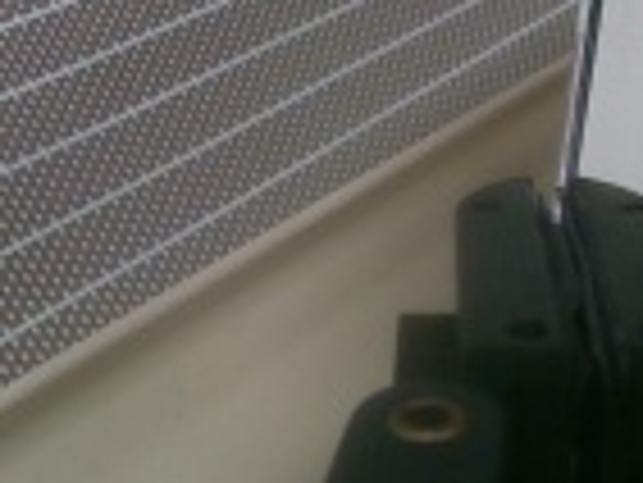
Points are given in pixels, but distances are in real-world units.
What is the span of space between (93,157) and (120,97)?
0.046 ft

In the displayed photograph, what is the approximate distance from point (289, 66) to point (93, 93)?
0.136 ft

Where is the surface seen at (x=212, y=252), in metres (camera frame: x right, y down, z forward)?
(-0.020, 0.002, 0.190)

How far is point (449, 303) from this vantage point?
20.2 cm

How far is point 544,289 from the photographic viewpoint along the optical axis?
8.3cm

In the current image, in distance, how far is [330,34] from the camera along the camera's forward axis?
22.0 centimetres

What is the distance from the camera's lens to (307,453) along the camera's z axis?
18.0 centimetres

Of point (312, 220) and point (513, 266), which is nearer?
point (513, 266)

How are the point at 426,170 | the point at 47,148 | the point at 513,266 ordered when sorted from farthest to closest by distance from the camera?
the point at 426,170, the point at 47,148, the point at 513,266

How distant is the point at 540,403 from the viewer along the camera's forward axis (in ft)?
0.252

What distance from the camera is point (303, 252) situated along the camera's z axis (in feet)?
0.628

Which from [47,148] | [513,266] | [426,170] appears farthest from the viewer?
[426,170]

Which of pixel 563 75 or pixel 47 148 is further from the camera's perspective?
pixel 563 75

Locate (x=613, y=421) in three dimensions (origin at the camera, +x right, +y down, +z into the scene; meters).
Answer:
(0.023, 0.014, 0.075)

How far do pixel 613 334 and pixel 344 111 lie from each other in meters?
0.143

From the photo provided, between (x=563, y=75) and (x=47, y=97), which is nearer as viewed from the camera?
(x=47, y=97)

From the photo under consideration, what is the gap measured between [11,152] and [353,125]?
0.225ft

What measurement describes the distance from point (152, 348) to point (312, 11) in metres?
0.086

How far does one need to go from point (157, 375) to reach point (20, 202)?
0.039 metres

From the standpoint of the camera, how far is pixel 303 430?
0.181 m

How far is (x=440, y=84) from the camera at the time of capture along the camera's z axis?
22.6 cm

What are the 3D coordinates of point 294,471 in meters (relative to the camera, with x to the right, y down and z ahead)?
(-0.004, 0.040, 0.178)

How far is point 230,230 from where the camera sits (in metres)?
0.193
